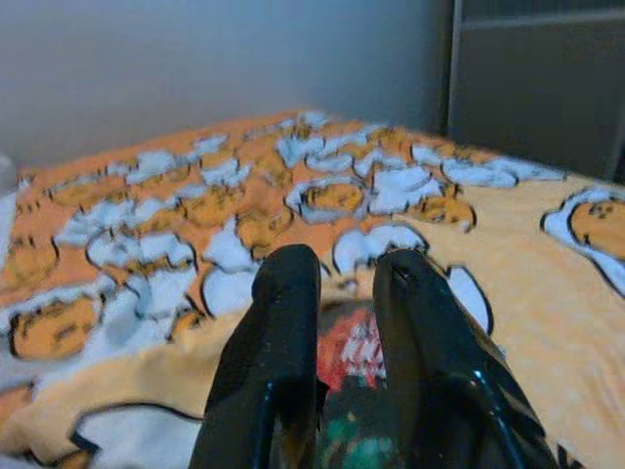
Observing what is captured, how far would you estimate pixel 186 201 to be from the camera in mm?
771

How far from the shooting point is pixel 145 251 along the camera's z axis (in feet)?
2.024

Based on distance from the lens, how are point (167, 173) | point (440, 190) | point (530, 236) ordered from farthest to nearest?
point (167, 173) > point (440, 190) > point (530, 236)

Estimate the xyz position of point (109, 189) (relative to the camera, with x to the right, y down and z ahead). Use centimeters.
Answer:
(-44.3, -10.1, 87.3)

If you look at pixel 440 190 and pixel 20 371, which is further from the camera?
pixel 440 190

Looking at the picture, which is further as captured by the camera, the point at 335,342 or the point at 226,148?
the point at 226,148

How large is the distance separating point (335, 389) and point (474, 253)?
0.280 m

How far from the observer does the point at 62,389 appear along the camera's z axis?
0.303 metres

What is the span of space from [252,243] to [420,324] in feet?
1.763

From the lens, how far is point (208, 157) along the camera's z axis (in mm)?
980

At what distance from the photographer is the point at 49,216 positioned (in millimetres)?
787

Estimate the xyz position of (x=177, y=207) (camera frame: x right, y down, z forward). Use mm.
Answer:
(-255, -52, 752)

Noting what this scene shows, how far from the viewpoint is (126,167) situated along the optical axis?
3.225ft

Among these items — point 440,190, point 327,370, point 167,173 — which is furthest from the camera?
point 167,173

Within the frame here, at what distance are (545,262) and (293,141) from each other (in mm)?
679

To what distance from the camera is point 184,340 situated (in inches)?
14.05

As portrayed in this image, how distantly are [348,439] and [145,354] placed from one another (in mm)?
179

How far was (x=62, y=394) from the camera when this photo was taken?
29.9cm

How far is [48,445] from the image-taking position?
266 mm

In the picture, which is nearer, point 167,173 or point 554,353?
point 554,353

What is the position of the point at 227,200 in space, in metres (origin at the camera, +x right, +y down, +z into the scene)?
(-0.161, -0.064, 0.751)

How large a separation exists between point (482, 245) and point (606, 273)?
13.5 centimetres

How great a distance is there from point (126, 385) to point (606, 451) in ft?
1.189
